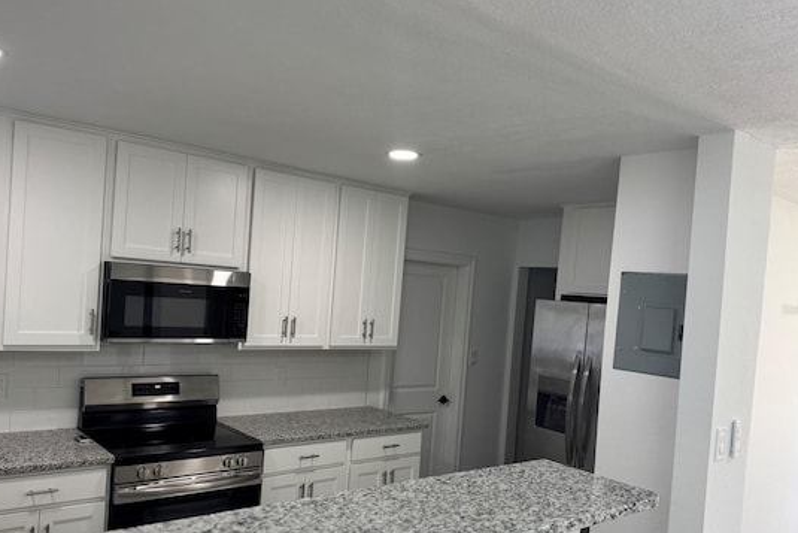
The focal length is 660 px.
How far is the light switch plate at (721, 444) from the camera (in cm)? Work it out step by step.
Opposite edges: (721, 426), (721, 461)
Real span ~ 13.4 cm
Span in the image = 461 - 426 = 35 px
Distance = focal length * real span / span in the image = 660 * 13.4 / 35 = 252.7 cm
